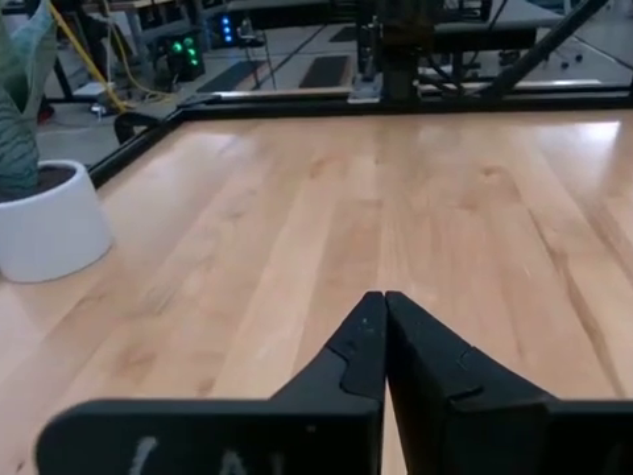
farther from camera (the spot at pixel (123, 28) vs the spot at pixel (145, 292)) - The spot at pixel (123, 28)
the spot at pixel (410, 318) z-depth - 0.086 meters
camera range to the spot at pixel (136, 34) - 4.138 meters
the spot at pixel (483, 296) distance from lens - 0.309 meters
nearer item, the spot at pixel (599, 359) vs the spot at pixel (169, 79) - The spot at pixel (599, 359)
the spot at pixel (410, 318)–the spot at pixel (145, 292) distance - 0.314 meters
